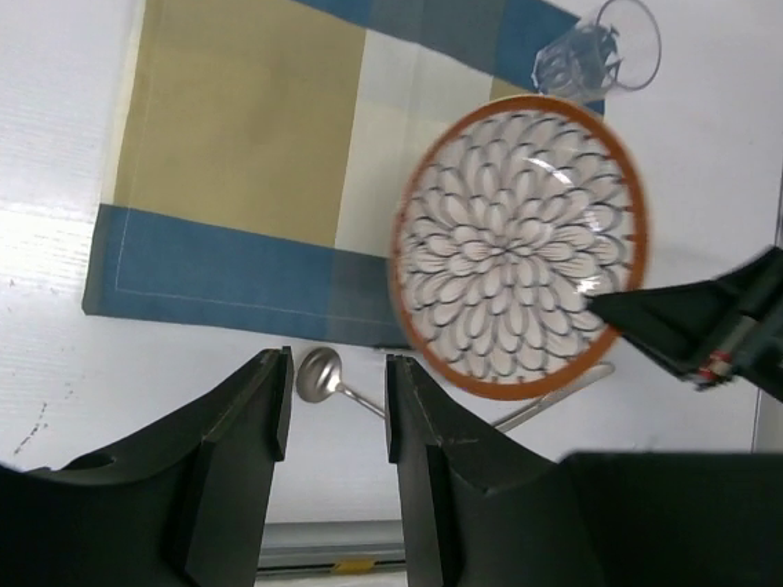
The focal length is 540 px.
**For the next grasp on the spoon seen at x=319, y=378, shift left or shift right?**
left

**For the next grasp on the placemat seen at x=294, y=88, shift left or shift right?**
left

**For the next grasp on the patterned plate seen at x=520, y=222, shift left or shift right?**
right

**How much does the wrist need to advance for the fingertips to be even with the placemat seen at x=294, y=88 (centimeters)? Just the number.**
34.0

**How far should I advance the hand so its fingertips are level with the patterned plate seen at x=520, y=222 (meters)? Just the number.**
0.205

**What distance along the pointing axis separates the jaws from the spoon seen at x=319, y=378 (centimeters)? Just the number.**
15.7

